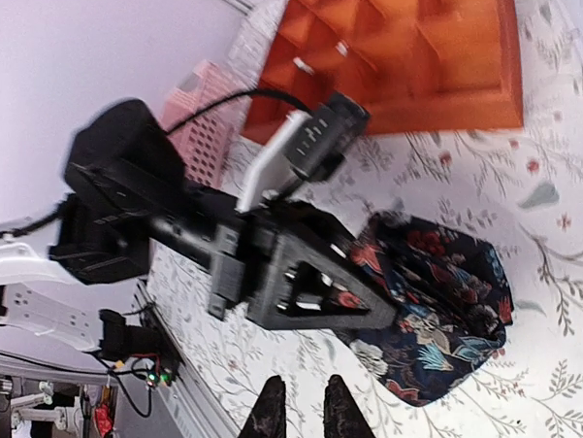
Tell me how far into the scene the spot at pixel column 81, row 75 sits, measured from the camera. In inches, please.
about 22.0 inches
How long would a straight line from the spot at pixel column 238, row 121 to the spot at pixel column 133, row 56 be in inches?
about 12.7 inches
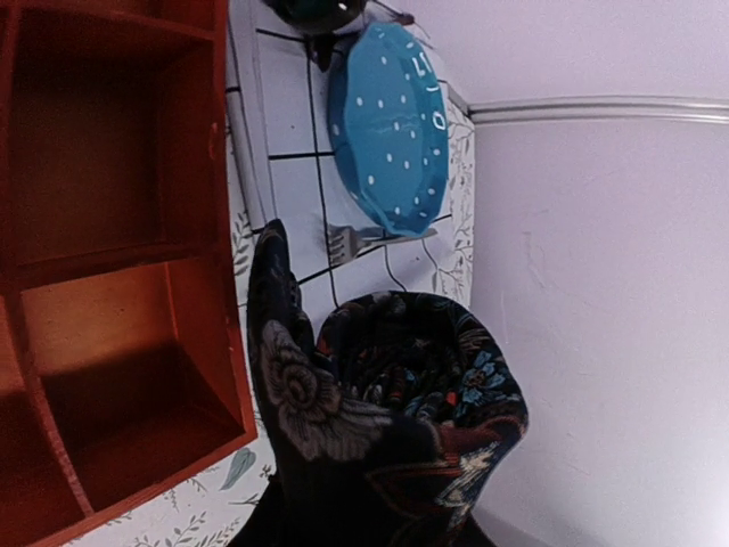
Tell me how far into the scene the spot at pixel column 49, row 422 sits, measured from the camera. In inches, please.
about 3.5 inches
How long would a straight line from the spot at pixel column 559, row 156 to the spot at pixel column 49, row 422 be in inches?
about 26.4 inches
